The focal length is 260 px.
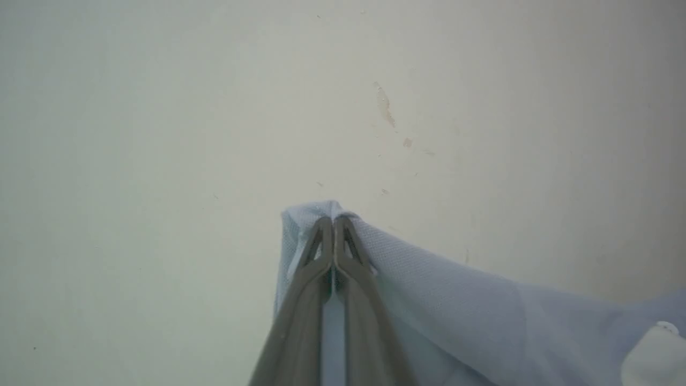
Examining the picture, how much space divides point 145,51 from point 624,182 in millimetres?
995

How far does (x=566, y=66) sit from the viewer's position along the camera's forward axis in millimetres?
519

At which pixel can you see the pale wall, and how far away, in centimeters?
(161,107), 51.2 centimeters

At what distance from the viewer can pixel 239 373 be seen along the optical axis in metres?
0.500

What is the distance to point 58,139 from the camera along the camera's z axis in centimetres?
50.2

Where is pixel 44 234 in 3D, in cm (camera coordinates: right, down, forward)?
(-58.3, 9.0, 49.3)

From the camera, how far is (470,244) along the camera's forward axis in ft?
1.640

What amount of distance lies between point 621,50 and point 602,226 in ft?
1.238

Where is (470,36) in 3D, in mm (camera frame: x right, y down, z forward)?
(264, -308, 526)

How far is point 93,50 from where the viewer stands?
0.506m

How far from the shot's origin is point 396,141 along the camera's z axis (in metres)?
0.512

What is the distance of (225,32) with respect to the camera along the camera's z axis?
0.519 meters

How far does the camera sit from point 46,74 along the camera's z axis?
1.593 ft

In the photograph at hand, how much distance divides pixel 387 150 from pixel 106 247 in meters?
0.570

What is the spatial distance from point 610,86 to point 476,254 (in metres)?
0.450
